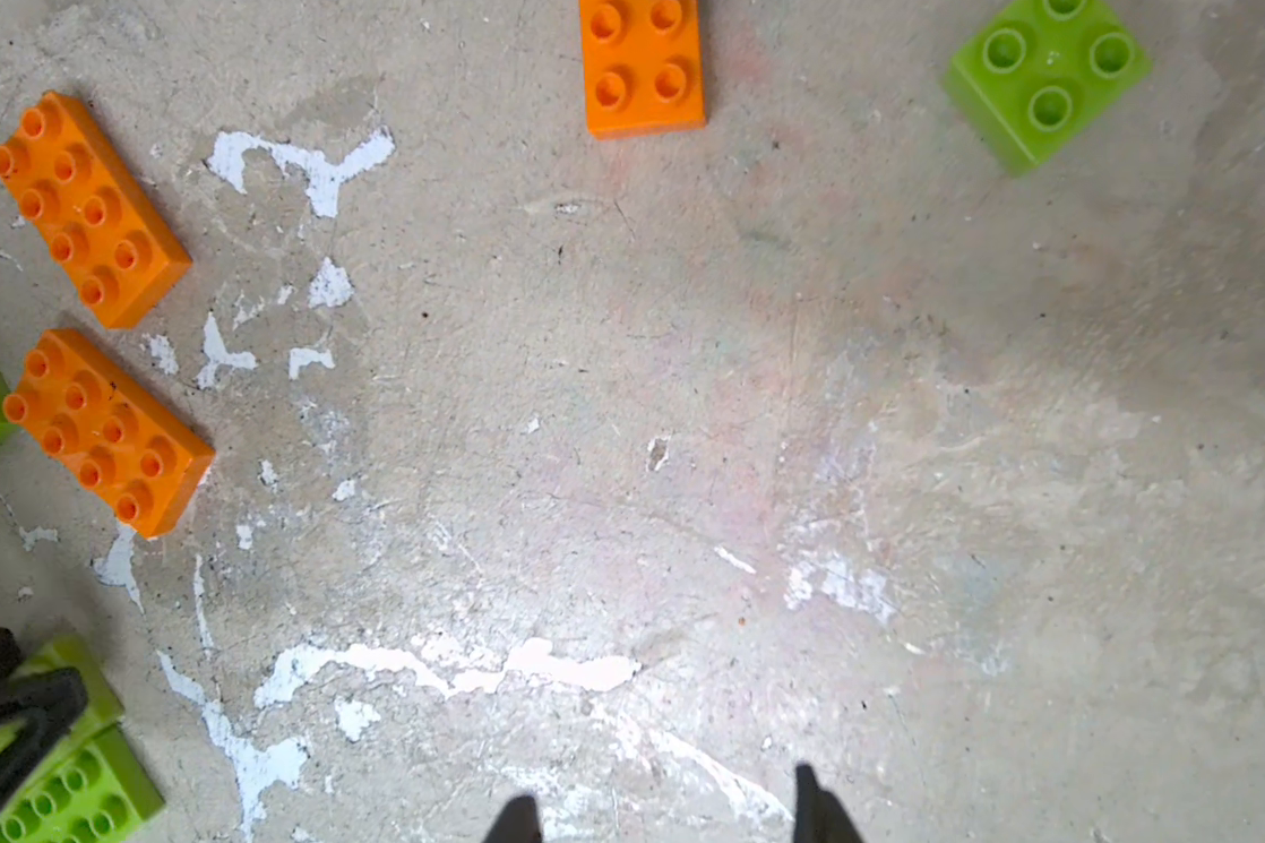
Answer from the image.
Query: Pulling a string tight with the lime green brick seen at (1049, 63) as the anchor and the orange brick seen at (106, 233) as the far end, which way does it stretch in the image, right or left?
(a) left (b) right
Result: (a) left
Query: To make space for a caption beside the orange brick seen at (106, 233), away from the lime green brick seen at (1049, 63), should the image be padded on the left or right edge?
(a) right (b) left
Result: (b) left
Query: Rejecting the object shown higher in the frame, which of the lime green brick seen at (1049, 63) or the orange brick seen at (106, 233) would be chosen?
(a) the lime green brick (b) the orange brick
Result: (b) the orange brick
